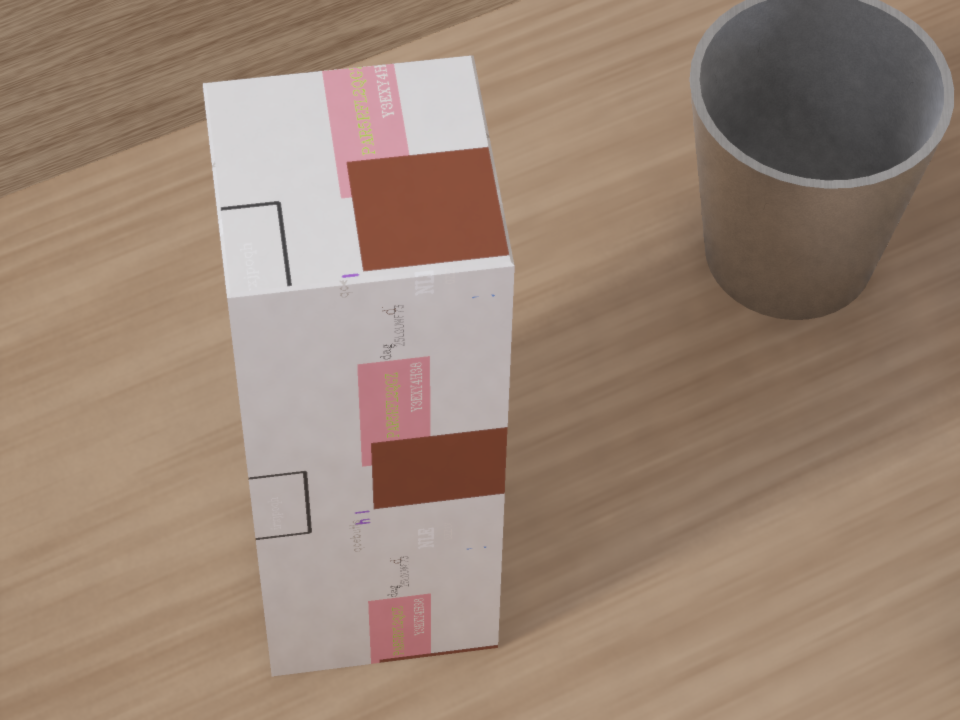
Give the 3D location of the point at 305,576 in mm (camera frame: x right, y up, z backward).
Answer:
(-48, -59, -686)

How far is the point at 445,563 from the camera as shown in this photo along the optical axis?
69.1 cm

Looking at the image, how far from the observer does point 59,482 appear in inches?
30.23

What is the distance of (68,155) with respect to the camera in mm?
1955

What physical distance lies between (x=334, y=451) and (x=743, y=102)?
0.228 meters

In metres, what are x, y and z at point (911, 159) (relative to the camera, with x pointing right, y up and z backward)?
(0.126, 0.059, -0.737)

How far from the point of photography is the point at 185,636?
29.08 inches

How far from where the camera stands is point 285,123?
603 millimetres

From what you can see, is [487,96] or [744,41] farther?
[487,96]

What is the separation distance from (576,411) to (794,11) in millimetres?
141

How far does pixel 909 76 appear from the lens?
775mm

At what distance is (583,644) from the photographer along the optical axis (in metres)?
0.739

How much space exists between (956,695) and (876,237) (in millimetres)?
141

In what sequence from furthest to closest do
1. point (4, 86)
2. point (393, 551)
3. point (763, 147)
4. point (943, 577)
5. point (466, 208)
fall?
point (4, 86) → point (763, 147) → point (943, 577) → point (393, 551) → point (466, 208)

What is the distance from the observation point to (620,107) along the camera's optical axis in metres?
0.855

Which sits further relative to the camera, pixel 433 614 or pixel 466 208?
pixel 433 614

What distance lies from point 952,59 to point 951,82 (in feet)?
0.390
